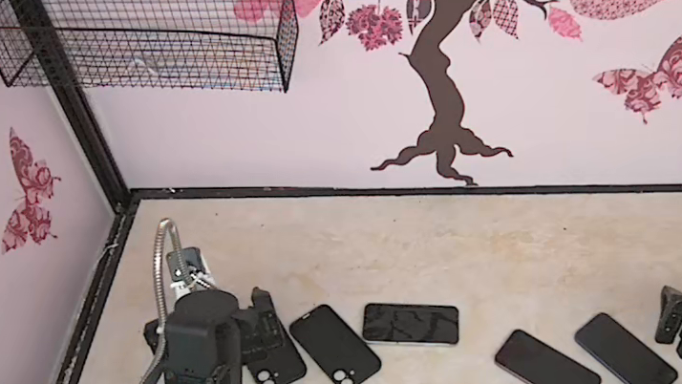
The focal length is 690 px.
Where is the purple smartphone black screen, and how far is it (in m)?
(563, 378), 0.997 m
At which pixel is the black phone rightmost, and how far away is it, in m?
(602, 336), 1.036 m
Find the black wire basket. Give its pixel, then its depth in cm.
(48, 29), 97.5 cm
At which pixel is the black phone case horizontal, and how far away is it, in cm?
(446, 324), 106.0 cm
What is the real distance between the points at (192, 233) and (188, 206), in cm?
9.5
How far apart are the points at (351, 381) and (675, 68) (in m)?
0.716
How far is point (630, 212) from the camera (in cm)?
121.1
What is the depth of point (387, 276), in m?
1.128
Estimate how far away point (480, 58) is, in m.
1.097
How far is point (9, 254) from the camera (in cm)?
95.1
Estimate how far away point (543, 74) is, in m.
1.121
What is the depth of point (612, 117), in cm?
118.5
